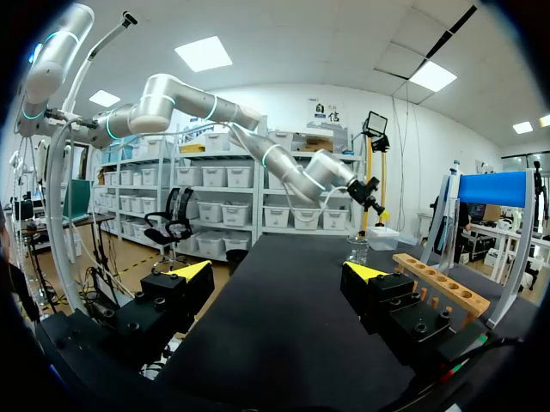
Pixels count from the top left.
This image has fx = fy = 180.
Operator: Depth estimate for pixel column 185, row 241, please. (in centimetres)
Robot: 208.1
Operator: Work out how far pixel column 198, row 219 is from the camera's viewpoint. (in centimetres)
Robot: 206.8
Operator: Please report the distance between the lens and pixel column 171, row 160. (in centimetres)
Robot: 207.9
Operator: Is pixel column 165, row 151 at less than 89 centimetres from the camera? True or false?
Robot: false
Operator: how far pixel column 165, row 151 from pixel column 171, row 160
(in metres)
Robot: 0.241
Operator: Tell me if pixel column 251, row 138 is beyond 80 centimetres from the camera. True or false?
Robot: false
